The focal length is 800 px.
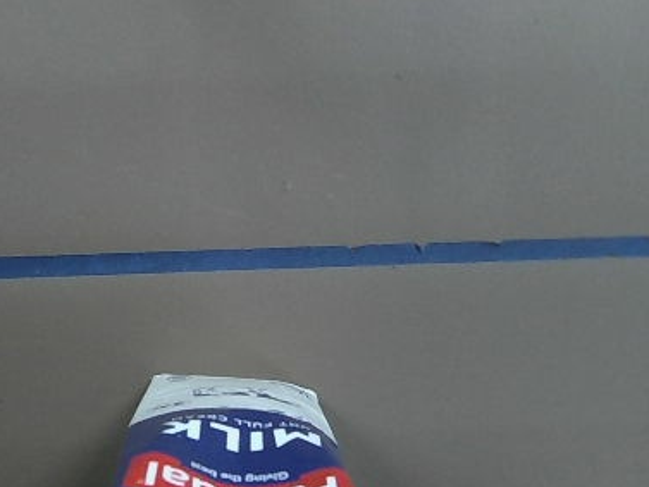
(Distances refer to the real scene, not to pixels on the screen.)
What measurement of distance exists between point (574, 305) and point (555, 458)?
7.1 centimetres

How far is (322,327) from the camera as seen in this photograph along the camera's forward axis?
1.197 ft

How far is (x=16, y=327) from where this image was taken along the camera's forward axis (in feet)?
1.143

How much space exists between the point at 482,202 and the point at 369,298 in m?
0.068

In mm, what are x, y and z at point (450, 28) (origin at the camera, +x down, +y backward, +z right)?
(-98, -373, 57)

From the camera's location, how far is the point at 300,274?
364 mm

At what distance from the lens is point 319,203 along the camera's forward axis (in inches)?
14.37

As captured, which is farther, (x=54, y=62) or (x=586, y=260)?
(x=586, y=260)

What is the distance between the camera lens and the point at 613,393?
381 millimetres

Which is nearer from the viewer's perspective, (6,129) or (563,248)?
(6,129)

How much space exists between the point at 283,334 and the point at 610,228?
15.7cm

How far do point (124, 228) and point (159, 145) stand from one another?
0.040m

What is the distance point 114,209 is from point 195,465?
0.579 ft

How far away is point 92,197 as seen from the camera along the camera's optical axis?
13.88 inches

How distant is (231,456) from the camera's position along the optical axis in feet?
0.711

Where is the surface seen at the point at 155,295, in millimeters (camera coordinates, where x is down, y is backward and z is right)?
(23, -356, -76)

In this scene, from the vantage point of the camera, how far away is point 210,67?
0.359 metres

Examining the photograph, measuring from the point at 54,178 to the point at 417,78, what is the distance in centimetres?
17.0

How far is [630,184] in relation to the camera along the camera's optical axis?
15.05 inches

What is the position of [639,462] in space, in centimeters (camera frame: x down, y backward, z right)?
(10.0, -38.2, 14.3)
